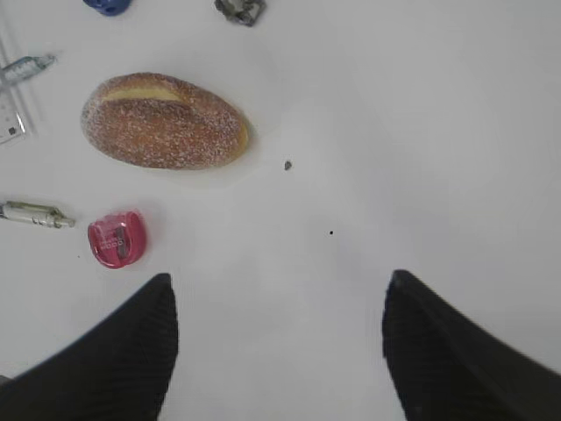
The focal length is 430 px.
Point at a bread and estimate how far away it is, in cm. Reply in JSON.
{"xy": [151, 120], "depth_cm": 26.6}
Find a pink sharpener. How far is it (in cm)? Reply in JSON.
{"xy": [117, 236], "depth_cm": 31.9}
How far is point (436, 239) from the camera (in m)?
0.301
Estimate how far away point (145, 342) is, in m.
0.094
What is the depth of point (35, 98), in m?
0.346
